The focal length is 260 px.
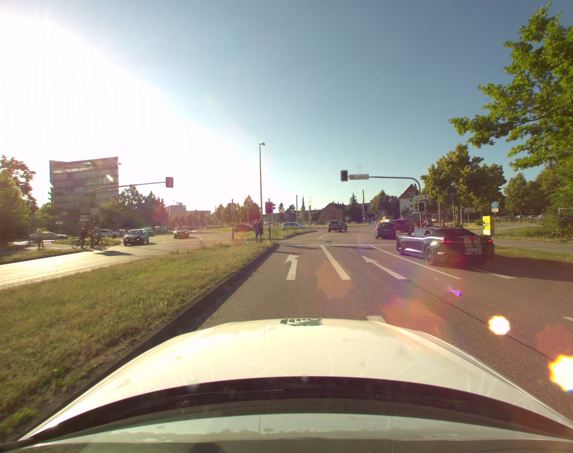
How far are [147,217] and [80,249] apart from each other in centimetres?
5267

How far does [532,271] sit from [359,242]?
1114cm

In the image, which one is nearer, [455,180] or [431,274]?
[431,274]

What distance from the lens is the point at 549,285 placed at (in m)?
5.67

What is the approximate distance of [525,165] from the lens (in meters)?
8.43

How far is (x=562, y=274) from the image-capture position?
22.0 feet

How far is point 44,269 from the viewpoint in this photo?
35.7 feet

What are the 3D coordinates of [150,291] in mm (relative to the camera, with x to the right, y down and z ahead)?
(-2668, 1265, 5219)

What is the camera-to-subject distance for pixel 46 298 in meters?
4.87

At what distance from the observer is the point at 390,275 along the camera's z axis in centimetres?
706

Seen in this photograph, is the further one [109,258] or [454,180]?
[454,180]

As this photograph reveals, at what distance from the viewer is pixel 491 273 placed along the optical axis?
710cm

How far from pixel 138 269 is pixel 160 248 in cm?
1220

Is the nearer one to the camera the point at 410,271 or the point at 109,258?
the point at 410,271

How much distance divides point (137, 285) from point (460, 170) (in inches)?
1333

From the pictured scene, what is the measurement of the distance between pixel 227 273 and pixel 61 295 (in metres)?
3.22

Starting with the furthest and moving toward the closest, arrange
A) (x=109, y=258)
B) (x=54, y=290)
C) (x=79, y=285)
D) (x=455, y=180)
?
(x=455, y=180) > (x=109, y=258) > (x=79, y=285) > (x=54, y=290)

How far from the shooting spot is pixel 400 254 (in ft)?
37.8

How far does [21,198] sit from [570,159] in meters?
43.7

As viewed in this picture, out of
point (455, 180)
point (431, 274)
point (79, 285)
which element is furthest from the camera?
point (455, 180)

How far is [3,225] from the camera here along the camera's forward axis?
24249 millimetres

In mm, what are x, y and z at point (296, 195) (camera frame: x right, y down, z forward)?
(2998, -8401, 69867)

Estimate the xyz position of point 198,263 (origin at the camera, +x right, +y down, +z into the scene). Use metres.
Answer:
(-3.01, 1.24, 8.99)
